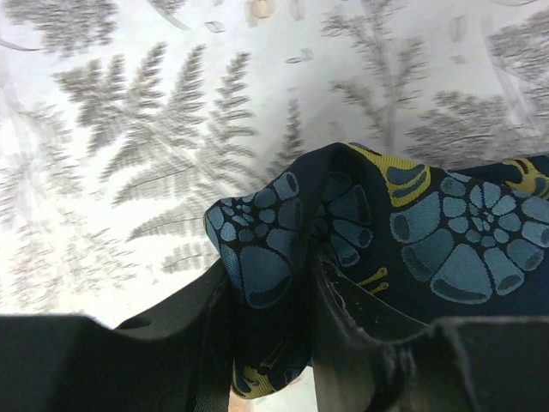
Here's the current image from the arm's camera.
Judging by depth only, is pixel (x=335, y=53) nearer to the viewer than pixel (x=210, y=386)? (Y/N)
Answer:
N.
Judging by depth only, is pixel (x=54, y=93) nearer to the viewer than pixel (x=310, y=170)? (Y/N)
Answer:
N.
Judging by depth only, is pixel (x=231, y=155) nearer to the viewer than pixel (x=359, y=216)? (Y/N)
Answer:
N.
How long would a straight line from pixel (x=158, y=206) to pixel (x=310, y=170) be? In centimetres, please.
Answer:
8.7 centimetres.
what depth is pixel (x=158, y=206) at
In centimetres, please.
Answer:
17.3 centimetres.
